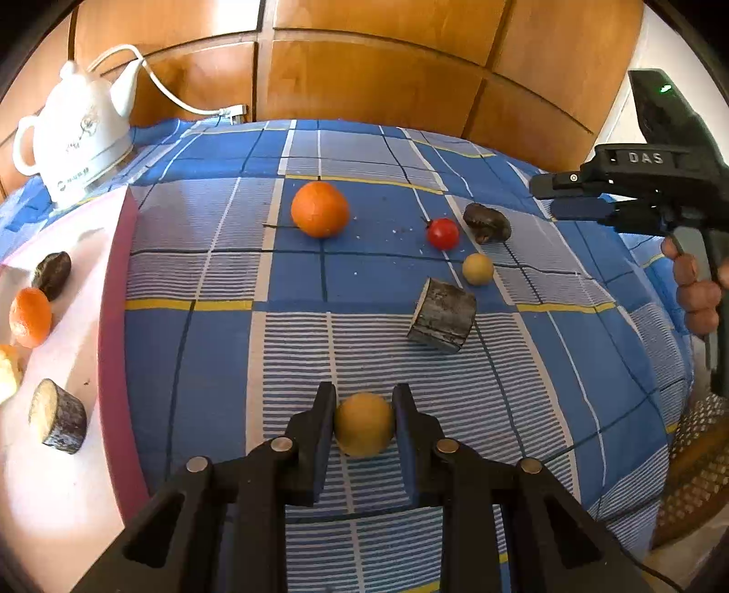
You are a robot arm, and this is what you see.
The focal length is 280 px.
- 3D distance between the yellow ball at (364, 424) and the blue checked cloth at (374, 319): 70mm
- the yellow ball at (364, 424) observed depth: 98mm
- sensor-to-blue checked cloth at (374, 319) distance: 156mm
